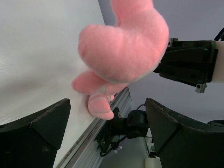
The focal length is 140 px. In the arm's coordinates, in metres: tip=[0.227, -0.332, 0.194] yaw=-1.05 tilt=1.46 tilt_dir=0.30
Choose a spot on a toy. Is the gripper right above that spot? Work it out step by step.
Toy: at (122, 52)
Going straight down, the gripper lands at: (10, 117)
Offset right in the image ~ -0.040 m, ignoring height (the point only appears right of the landing spot because of the viewpoint)
Offset up in the image ~ 0.023 m
Image right, in the arm's axes = (cos(yaw), sin(yaw)) = (cos(-1.05), sin(-1.05)) = (0.498, -0.867)
Image up, in the arm's axes = (-sin(yaw), cos(yaw)) = (0.867, 0.498)
Move = offset right * image right + offset up * image up = -0.040 * (0.498, -0.867) + 0.023 * (0.867, 0.498) = (0.000, 0.046) m
New position = tip + move = (0.227, -0.332) + (0.000, 0.046) = (0.227, -0.286) m
Distance to move = sqrt(0.000**2 + 0.046**2) = 0.046 m
Lined up (within 0.02 m)? 0.046 >= 0.02, so no
